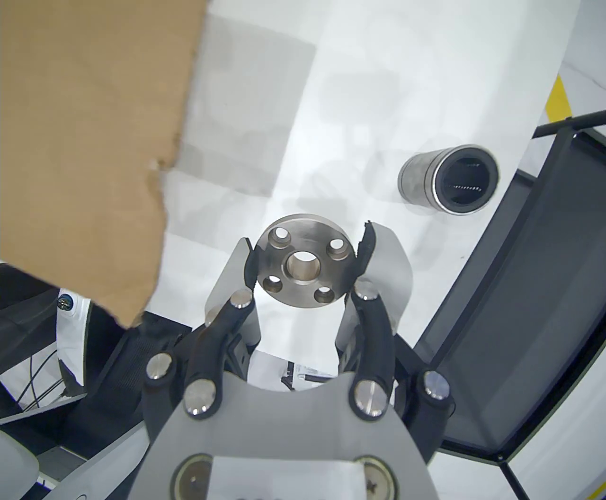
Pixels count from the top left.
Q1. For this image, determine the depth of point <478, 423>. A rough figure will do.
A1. 54 centimetres

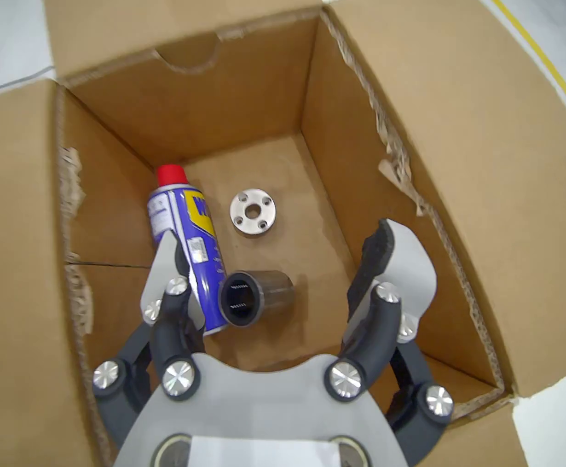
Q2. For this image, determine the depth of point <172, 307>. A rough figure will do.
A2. 8 centimetres

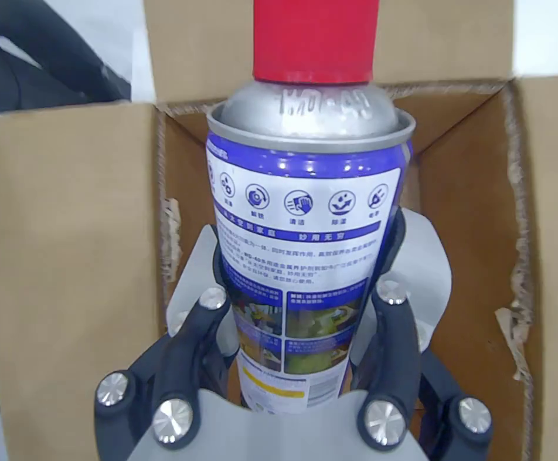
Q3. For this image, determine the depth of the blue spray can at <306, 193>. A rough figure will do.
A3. 7 centimetres

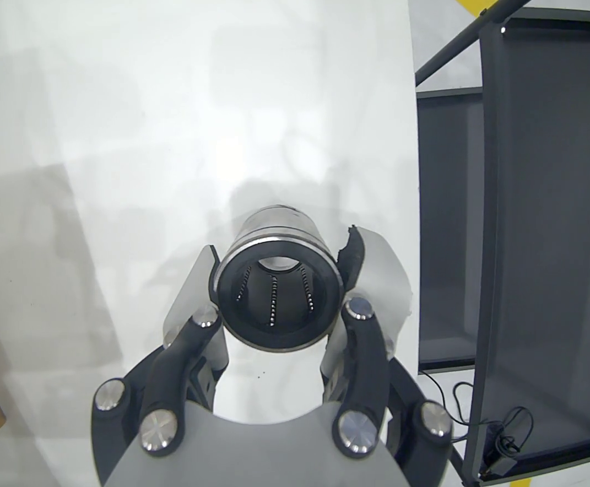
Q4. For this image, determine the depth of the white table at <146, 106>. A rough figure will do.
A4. 15 centimetres

